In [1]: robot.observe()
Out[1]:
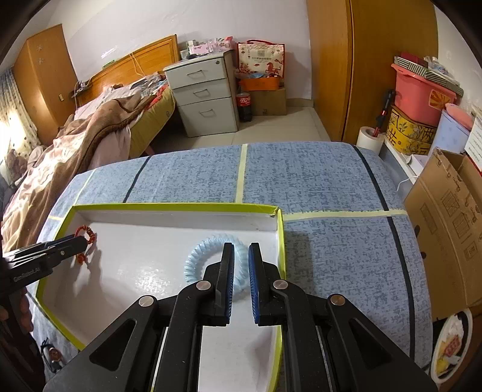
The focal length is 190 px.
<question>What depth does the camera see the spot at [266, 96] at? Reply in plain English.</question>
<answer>Depth: 120.5 centimetres.</answer>
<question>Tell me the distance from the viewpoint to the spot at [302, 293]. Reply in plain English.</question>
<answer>6.8 centimetres, roughly.</answer>
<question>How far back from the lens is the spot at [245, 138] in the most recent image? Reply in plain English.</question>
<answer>I'd estimate 117.4 centimetres.</answer>
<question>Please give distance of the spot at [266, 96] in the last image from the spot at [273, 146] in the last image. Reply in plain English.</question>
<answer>Somewhere around 121.9 centimetres.</answer>
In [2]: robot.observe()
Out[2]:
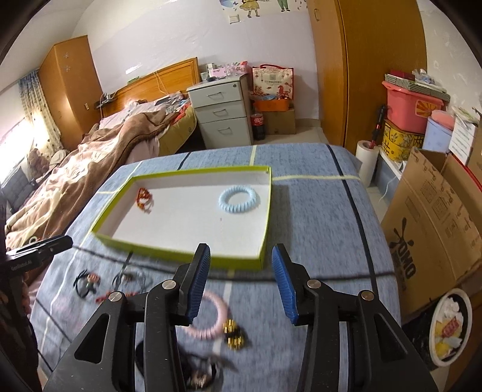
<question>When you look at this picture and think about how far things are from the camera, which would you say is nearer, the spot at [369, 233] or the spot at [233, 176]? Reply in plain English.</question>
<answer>Pretty sure it's the spot at [369, 233].</answer>
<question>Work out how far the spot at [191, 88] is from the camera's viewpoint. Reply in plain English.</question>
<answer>Around 110.7 centimetres.</answer>
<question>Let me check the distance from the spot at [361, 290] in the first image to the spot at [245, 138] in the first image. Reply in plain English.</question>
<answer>About 117.3 centimetres apart.</answer>
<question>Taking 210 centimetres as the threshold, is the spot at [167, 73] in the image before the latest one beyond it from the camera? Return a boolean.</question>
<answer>False</answer>
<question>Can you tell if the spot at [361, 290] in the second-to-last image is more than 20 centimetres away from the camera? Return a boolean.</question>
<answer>False</answer>
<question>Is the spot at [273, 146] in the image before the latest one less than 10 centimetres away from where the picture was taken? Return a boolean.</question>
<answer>False</answer>
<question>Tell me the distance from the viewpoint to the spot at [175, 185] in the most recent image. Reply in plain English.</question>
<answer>31.9 centimetres from the camera.</answer>
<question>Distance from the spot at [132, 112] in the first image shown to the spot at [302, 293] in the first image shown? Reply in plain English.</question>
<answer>~112.4 centimetres</answer>
